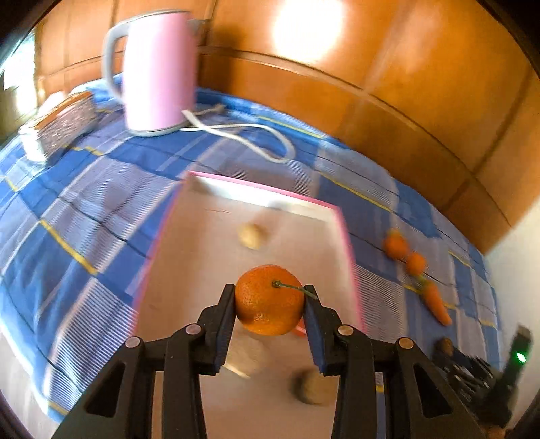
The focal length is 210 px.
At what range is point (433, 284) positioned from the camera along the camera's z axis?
0.772 feet

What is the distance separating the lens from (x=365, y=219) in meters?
0.32

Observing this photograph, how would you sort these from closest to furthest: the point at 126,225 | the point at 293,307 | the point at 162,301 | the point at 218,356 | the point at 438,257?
1. the point at 218,356
2. the point at 293,307
3. the point at 162,301
4. the point at 126,225
5. the point at 438,257

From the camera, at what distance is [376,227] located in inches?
12.31

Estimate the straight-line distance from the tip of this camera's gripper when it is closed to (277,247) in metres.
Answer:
0.10

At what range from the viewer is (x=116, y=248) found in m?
0.17

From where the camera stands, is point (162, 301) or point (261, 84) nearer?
point (162, 301)

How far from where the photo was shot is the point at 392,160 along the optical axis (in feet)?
1.39

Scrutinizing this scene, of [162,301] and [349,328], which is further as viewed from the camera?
[162,301]

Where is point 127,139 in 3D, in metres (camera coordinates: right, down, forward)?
(-0.258, -0.177, 0.287)

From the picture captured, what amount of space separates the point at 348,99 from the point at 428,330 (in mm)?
466

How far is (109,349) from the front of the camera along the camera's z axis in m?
0.12

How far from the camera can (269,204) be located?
257 millimetres

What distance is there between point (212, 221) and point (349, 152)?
0.37 metres

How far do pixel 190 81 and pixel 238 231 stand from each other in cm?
29.8

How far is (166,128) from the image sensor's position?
0.31 meters

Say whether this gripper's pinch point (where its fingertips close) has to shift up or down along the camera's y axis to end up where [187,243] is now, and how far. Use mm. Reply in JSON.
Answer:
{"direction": "up", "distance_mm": 26}

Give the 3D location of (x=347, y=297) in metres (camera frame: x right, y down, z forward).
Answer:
(0.081, 0.063, 0.194)

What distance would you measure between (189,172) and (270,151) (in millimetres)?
180

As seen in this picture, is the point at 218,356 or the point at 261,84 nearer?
the point at 218,356

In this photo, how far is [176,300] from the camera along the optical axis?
162 millimetres

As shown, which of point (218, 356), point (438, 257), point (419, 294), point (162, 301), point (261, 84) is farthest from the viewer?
point (261, 84)

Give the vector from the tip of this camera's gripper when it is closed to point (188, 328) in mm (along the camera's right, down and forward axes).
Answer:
(-32, 4, -56)

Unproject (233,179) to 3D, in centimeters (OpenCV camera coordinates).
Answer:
(-4.0, -6.5, 23.5)

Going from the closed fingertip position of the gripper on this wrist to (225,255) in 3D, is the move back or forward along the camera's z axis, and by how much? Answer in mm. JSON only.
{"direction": "forward", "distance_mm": 73}

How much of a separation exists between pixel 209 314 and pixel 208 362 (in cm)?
2.7

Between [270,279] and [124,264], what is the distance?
0.508 feet
